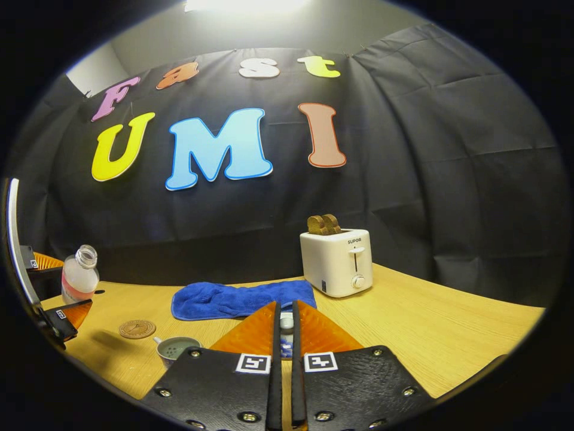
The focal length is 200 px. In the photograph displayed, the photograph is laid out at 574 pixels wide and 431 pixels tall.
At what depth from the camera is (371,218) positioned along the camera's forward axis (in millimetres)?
711

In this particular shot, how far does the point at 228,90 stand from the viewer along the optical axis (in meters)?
0.69

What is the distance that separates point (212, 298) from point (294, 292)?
0.701ft

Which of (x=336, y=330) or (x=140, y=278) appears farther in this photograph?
(x=140, y=278)

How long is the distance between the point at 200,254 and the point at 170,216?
0.18m

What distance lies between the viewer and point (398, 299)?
0.34m

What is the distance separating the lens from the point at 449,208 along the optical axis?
0.45 m

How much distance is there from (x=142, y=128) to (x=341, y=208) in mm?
915

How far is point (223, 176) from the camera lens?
63.0 centimetres

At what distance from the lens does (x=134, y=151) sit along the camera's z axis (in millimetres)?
540

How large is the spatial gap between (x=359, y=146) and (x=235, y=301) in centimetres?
79.0

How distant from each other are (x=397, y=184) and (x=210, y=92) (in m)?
0.93

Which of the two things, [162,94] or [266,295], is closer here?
[266,295]

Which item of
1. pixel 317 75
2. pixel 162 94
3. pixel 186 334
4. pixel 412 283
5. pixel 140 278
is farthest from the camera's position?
pixel 317 75

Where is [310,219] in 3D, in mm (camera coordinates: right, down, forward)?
(70, 15, 567)

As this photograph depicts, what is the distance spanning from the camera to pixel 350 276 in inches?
15.92

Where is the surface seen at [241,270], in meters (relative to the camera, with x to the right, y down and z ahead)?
(-0.156, 0.216, 0.624)

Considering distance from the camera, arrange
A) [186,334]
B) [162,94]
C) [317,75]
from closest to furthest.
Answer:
1. [186,334]
2. [162,94]
3. [317,75]

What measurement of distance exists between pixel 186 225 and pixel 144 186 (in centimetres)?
24.8

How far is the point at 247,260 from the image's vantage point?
0.63 metres

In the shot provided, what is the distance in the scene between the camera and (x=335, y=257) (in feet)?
1.34

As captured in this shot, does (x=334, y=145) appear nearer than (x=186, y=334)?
No

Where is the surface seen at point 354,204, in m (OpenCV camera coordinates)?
(0.265, -0.050, 0.716)
